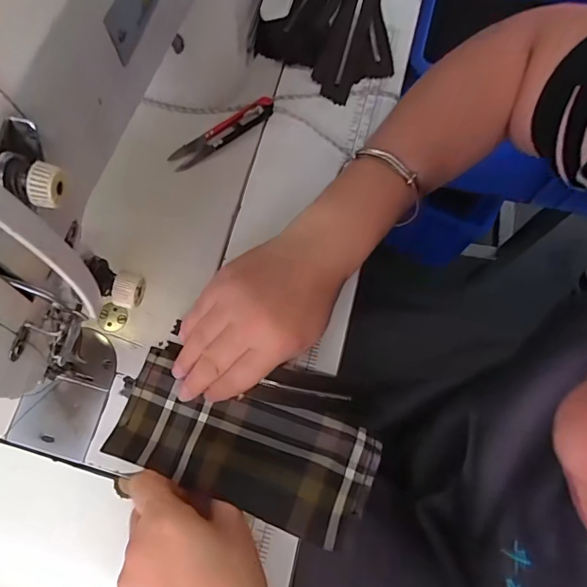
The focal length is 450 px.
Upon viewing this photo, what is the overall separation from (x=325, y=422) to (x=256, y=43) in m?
0.351

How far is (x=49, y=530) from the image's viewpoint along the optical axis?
0.480m

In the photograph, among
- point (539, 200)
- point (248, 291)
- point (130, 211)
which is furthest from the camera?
point (539, 200)

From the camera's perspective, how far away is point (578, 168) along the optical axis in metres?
0.335

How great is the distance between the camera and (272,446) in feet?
1.045

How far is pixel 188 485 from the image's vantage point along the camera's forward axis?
0.958ft

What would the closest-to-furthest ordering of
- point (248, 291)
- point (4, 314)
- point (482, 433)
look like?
point (4, 314) → point (248, 291) → point (482, 433)

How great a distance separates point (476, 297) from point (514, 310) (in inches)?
3.17

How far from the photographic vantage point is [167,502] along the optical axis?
255mm

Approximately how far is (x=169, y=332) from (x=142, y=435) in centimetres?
8.3

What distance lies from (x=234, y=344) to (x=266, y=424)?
74 mm

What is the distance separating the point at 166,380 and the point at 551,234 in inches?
37.33

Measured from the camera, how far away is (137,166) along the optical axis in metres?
0.417

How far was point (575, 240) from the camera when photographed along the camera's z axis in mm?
1042

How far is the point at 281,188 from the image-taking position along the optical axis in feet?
1.420

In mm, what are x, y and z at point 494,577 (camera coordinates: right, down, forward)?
(124, 184, 297)

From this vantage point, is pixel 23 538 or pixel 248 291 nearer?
pixel 248 291

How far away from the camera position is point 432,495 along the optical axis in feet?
1.386

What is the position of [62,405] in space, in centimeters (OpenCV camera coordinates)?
(-18.0, 8.7, 31.7)

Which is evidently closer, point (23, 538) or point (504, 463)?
point (504, 463)

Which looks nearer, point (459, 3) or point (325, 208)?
point (325, 208)

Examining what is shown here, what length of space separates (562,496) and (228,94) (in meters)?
0.404

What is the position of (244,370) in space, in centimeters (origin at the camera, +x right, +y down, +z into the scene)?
(-3.5, 5.3, 29.6)
